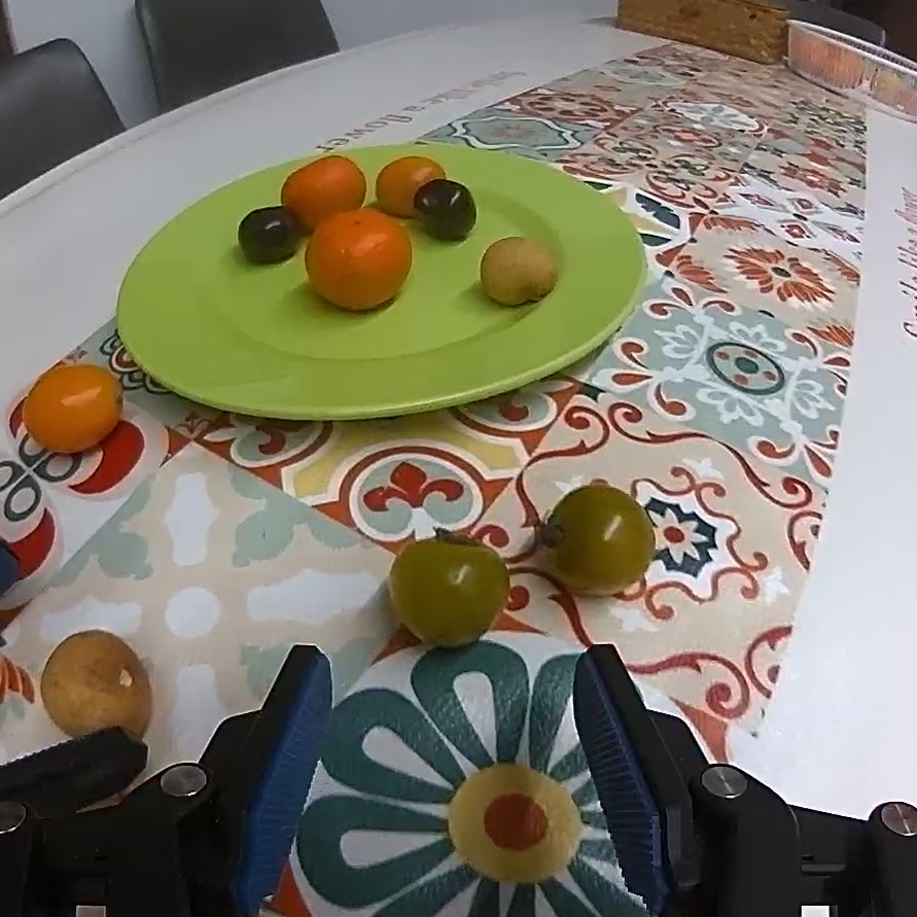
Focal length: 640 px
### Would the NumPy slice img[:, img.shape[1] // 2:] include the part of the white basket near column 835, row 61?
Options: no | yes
yes

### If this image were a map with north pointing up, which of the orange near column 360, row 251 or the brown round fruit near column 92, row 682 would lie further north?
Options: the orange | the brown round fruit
the orange

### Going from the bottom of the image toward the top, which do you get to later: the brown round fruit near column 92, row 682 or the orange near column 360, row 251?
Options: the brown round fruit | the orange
the orange

